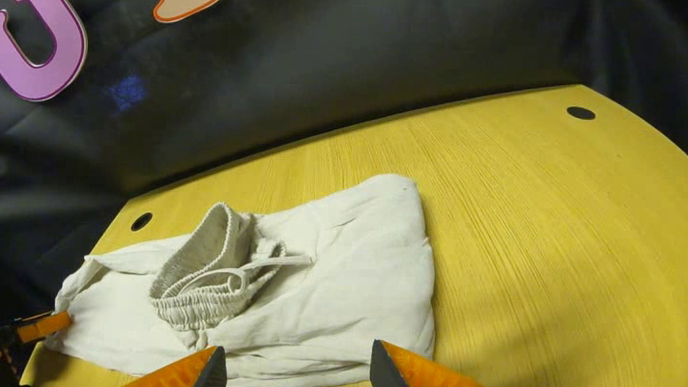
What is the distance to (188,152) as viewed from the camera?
591 millimetres

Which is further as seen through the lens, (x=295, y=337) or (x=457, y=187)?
(x=457, y=187)

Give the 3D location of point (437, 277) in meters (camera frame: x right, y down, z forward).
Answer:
(0.092, 0.088, 0.280)

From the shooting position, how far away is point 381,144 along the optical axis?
1.749 feet

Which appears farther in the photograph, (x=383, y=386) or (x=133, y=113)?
(x=133, y=113)

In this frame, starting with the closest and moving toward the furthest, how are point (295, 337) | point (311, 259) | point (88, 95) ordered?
point (295, 337) → point (311, 259) → point (88, 95)

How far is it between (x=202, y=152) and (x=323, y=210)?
1.273ft

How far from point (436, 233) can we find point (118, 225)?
69.5 cm

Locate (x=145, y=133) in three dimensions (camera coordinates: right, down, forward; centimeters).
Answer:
(-39.5, -15.1, 53.0)

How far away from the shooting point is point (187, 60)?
0.457 meters

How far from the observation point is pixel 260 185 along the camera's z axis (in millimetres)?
538

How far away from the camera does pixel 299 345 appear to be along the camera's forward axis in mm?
214

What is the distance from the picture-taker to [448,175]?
40.8 cm

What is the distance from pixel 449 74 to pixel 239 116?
0.418m

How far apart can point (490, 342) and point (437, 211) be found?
186 mm

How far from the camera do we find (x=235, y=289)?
0.834ft

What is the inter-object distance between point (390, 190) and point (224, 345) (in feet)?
0.790

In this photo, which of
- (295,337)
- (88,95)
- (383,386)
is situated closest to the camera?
(383,386)

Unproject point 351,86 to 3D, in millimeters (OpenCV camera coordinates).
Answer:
(20, -225, 547)

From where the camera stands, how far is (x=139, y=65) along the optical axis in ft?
1.422

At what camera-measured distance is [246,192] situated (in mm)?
534

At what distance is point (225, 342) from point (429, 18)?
60.3 centimetres
